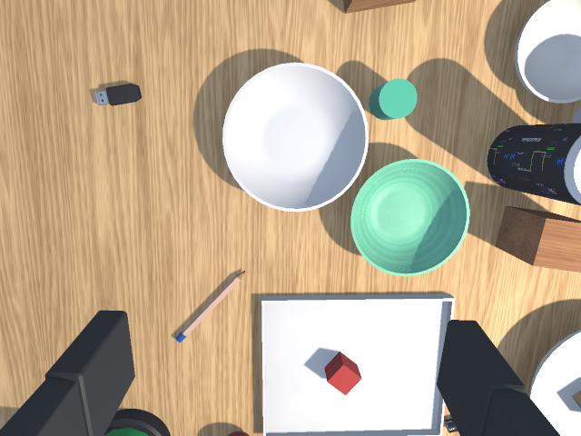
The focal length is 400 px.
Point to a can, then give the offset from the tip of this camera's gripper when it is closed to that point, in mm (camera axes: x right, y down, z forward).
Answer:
(538,161), offset (207, -81, 229)

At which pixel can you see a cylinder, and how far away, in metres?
(393, 99), 0.361 metres

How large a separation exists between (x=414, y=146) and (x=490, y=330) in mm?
231

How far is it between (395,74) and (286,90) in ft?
0.362

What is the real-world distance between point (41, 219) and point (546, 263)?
0.501 meters

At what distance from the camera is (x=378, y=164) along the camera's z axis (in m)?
0.414

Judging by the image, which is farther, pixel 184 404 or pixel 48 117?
pixel 184 404

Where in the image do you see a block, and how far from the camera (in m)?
[342, 373], 0.428 m

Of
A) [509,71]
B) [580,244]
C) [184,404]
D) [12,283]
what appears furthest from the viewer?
[184,404]

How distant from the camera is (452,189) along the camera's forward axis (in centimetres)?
39.7

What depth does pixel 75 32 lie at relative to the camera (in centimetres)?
37.7

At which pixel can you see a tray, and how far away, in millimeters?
[379, 351], 454 millimeters

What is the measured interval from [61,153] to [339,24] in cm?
30.3

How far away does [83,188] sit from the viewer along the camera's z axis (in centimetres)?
40.8

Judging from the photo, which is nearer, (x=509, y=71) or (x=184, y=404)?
(x=509, y=71)

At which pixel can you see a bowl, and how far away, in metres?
(295, 137), 0.401 metres

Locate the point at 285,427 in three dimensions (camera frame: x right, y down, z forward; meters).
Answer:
(-0.006, 0.247, 0.470)

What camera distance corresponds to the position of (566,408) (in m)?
0.477

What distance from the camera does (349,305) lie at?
0.441 metres

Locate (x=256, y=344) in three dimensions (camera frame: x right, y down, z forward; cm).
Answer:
(-3.9, 14.3, 45.0)

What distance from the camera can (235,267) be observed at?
431 mm

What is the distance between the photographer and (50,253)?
42.0 cm

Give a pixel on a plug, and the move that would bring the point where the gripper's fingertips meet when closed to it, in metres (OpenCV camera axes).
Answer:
[119, 94], offset (-0.163, -0.151, 0.279)
